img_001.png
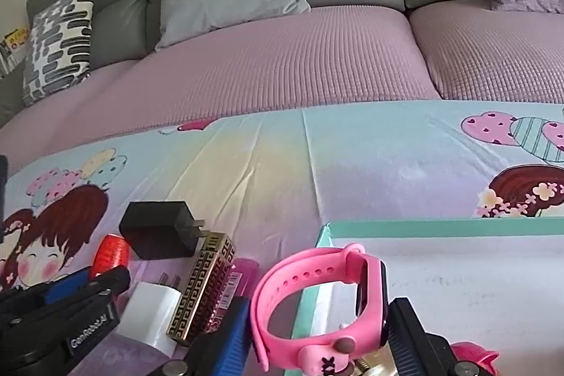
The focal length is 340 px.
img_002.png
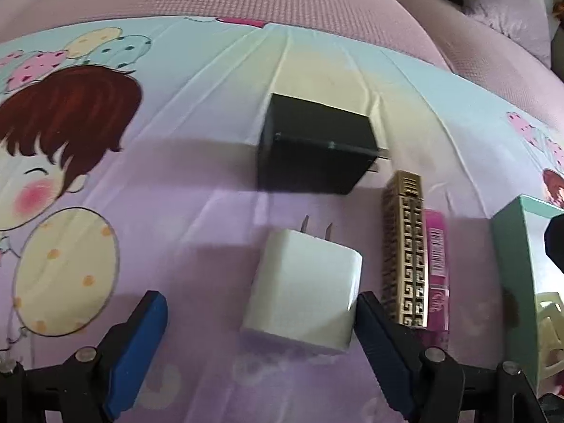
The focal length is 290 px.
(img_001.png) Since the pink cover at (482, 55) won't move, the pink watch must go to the right in the image to meet it.
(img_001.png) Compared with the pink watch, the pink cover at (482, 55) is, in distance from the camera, farther.
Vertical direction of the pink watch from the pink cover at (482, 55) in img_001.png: down
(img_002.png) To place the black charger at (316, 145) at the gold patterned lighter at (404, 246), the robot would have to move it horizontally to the right in the image.
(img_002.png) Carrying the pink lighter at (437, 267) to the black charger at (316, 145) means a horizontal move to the left in the frame.
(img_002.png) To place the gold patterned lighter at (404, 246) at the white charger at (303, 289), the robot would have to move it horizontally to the left in the image.
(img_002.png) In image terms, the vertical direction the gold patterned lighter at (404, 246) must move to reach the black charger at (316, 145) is up.
